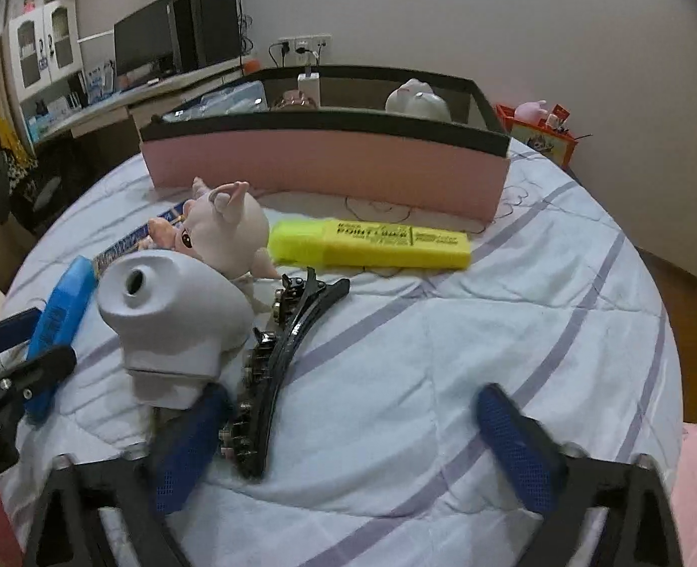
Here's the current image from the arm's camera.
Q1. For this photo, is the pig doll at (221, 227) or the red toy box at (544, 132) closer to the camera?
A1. That would be the pig doll.

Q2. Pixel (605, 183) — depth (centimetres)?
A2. I'd say 106.6cm.

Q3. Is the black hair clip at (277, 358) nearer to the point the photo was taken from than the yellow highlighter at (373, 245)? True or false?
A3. True

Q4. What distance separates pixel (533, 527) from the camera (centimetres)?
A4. 6.4cm or so.

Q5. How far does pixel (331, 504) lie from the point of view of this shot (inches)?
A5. Close to 3.0in.

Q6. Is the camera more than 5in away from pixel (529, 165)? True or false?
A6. True

